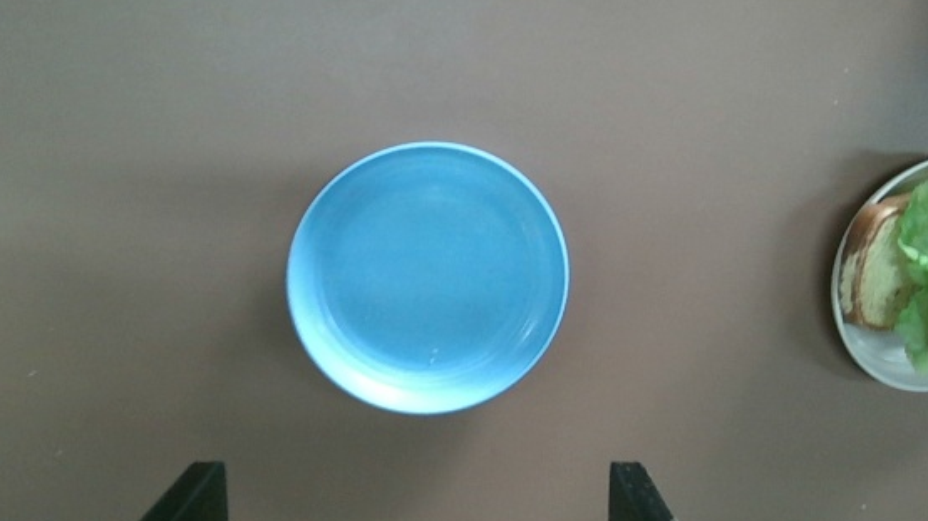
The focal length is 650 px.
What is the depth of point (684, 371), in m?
0.53
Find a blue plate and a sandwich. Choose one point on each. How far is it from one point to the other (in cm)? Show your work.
Blue plate: at (427, 260), depth ≈ 47.5 cm
Sandwich: at (915, 273), depth ≈ 47.6 cm
Gap in the image plane ≈ 36.1 cm
Depth gap = 47.6 − 47.5 = 0.1 cm
Distance = √(gap in the image plane² + depth gap²) = √(36.1² + 0.1²) = 36.1 cm
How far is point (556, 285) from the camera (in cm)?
47.2
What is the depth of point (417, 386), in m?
0.48
